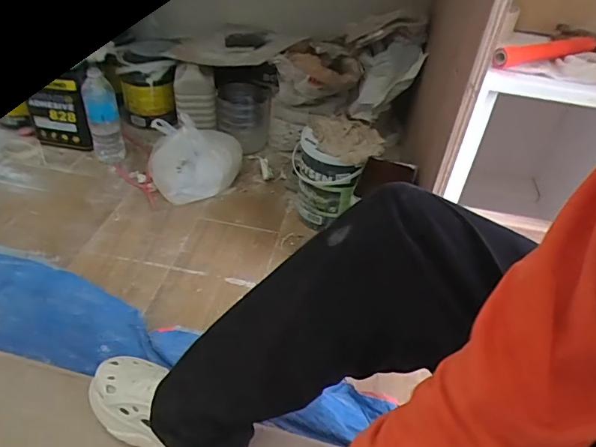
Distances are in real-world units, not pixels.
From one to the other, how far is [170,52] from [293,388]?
43.23 inches

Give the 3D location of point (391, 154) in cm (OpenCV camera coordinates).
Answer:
(29.4, -21.5, 144.9)

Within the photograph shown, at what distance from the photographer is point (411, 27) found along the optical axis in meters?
1.133

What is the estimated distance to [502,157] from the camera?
1.199 meters

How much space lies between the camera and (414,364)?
0.527 meters

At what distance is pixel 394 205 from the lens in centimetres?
46.3

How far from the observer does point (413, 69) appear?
119.2 centimetres

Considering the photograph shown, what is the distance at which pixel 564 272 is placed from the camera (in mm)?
263

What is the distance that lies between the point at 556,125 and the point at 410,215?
95.0 cm

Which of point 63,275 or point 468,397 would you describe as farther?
point 63,275

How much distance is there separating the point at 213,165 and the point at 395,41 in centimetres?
57.0

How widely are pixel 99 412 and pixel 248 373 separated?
283 millimetres

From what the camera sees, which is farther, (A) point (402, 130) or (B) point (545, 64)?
(A) point (402, 130)

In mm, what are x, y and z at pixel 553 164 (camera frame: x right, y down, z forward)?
(704, -162, 1273)

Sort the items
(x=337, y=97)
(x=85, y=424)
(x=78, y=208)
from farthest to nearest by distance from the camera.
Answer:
(x=337, y=97) > (x=78, y=208) > (x=85, y=424)

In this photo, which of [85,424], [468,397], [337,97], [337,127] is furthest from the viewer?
[337,97]

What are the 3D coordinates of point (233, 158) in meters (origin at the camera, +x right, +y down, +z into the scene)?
(-0.168, -0.169, 1.207)

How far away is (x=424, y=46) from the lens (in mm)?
1229

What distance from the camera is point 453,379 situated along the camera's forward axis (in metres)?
0.295

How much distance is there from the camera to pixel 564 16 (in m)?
0.830

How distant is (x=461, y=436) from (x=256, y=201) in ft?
3.159

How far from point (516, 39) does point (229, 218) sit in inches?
28.19

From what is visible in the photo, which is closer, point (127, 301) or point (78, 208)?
point (127, 301)
